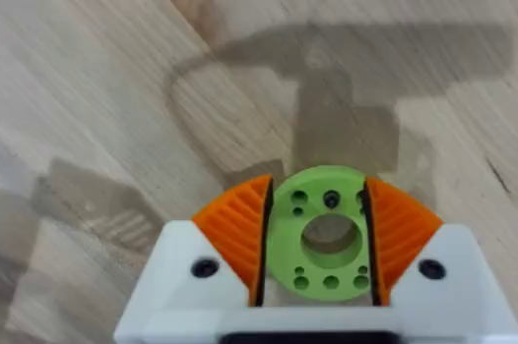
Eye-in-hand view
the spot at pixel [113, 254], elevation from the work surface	0 mm.
